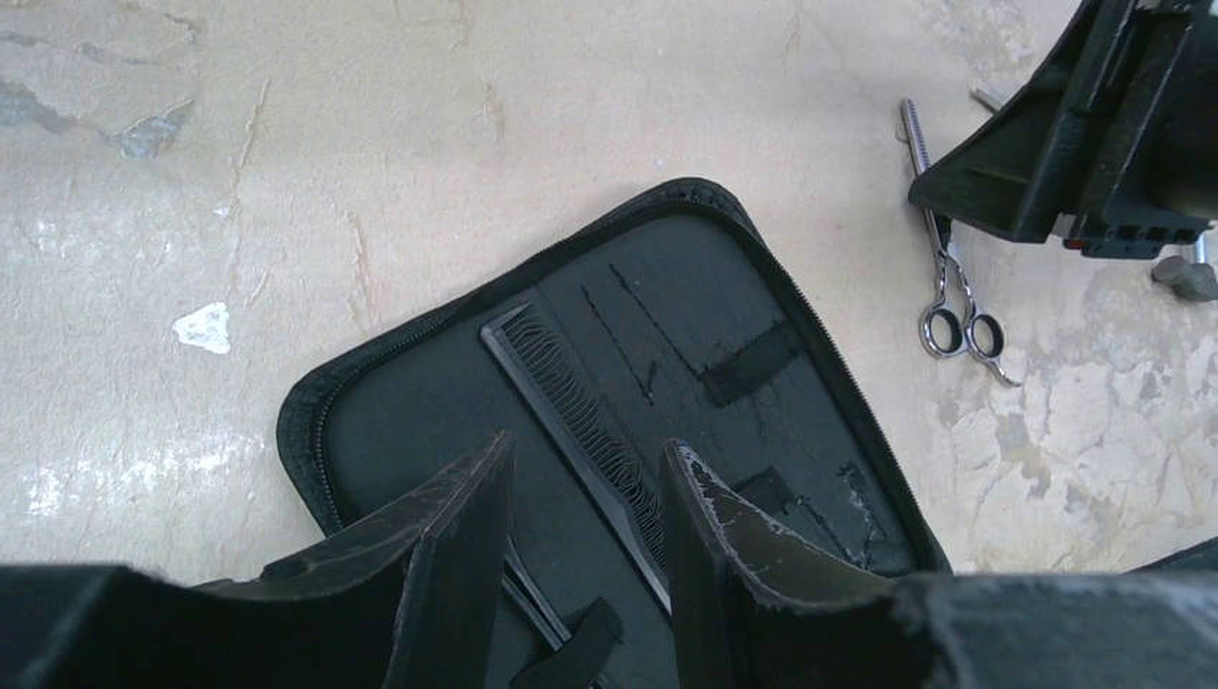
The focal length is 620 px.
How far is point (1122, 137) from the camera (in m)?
0.22
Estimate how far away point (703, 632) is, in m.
0.08
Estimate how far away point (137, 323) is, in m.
0.20
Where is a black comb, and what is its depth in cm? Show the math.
Location: (535, 358)
Edges: (574, 471), (624, 437)
Span in pixels = √((624 − 574)² + (471 − 437)²) = 60 px
True span ≈ 2.3 cm
Depth = focal length × true span ÷ span in pixels = 620 × 2.3 ÷ 60 = 23.8 cm
